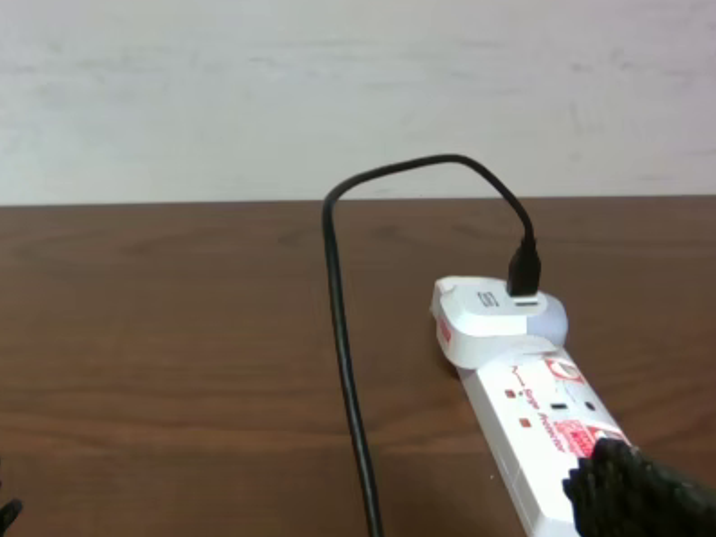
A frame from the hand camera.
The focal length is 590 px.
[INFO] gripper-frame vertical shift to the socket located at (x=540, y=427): 11.5 cm down
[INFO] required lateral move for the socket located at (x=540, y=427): right
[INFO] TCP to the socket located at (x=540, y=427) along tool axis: 17.0 cm
